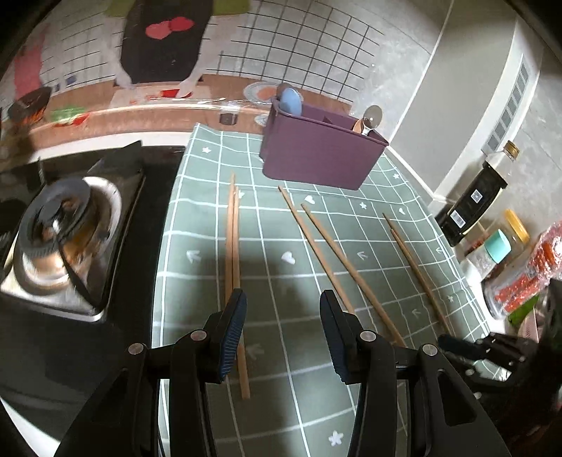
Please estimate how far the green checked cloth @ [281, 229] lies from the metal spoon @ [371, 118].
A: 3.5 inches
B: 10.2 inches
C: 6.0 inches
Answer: B
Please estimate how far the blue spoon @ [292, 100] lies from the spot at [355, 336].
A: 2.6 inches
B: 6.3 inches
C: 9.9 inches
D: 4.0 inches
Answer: C
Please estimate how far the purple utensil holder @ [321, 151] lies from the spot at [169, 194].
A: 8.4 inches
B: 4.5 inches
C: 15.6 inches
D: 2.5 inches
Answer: A
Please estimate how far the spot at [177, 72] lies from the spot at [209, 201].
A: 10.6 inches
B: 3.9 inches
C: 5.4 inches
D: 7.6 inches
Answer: A
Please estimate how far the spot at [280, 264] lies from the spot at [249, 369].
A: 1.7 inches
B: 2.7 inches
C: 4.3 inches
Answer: C
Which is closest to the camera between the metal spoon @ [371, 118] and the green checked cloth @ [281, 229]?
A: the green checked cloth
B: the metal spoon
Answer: A
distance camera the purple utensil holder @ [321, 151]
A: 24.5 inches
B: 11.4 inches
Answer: B
